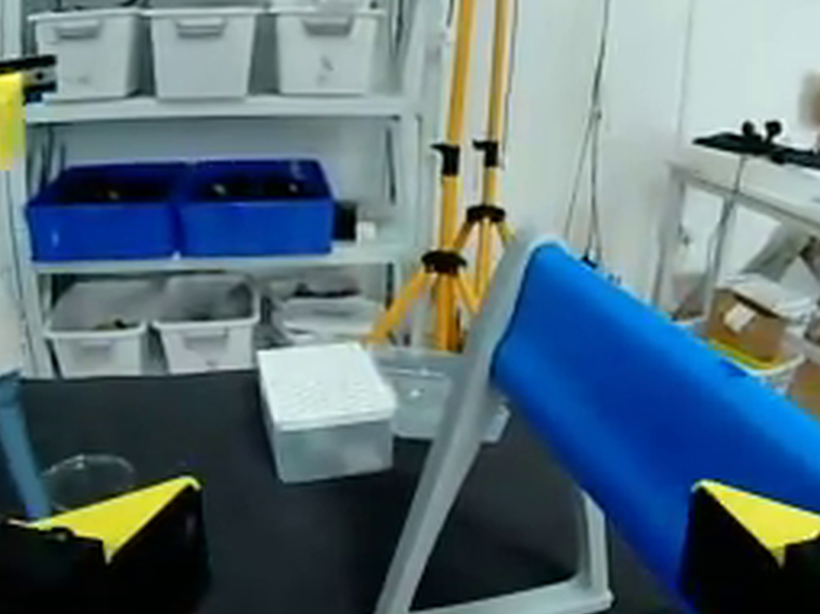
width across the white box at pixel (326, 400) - 10.7 cm
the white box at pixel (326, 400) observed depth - 55.1 cm
